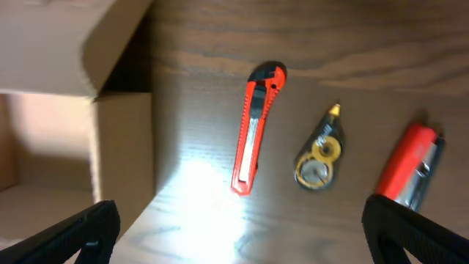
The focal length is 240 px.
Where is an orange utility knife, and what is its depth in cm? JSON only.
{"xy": [266, 81], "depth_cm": 24.5}
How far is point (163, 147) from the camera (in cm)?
28.4
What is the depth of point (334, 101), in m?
0.250
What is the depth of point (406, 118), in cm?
24.5
